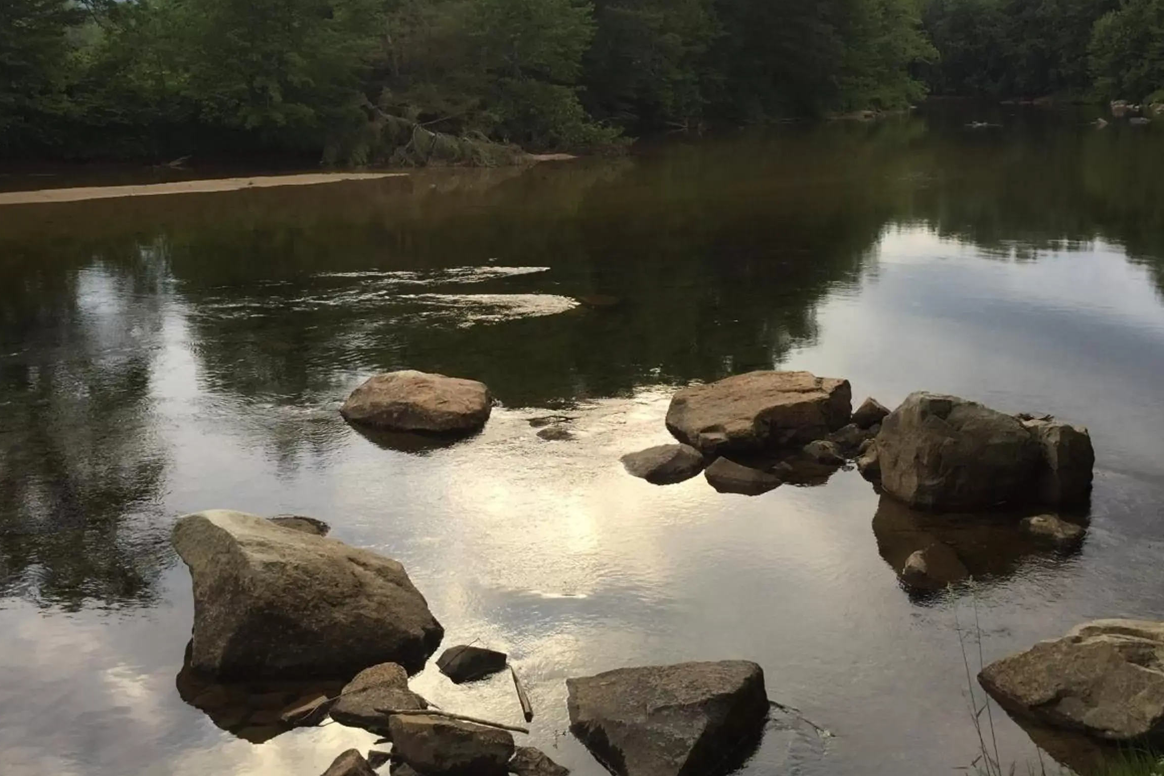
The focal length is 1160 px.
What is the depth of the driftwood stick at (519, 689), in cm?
606.2
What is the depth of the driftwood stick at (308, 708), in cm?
601.2
